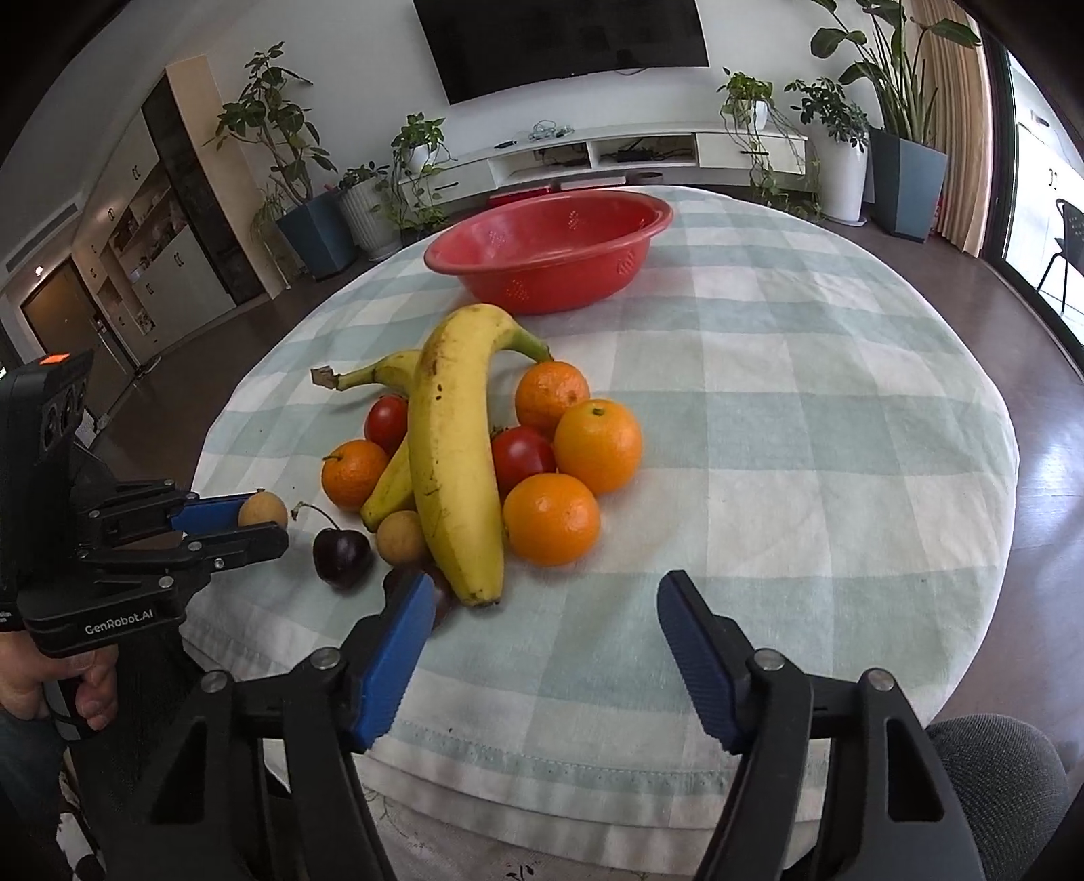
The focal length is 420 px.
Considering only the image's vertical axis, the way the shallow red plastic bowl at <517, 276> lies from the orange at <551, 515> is up.
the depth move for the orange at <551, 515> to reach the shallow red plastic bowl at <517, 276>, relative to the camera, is farther
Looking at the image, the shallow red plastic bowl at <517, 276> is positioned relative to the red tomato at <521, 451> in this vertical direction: up.
